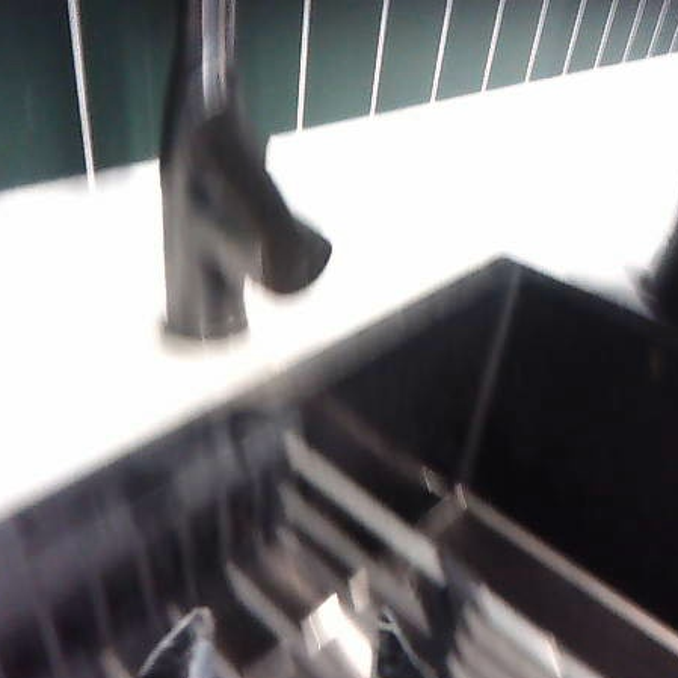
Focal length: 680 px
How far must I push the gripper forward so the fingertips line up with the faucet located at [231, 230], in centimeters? Approximately 21.3 centimeters.
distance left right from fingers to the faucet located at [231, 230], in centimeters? 4.7 centimeters to the left.
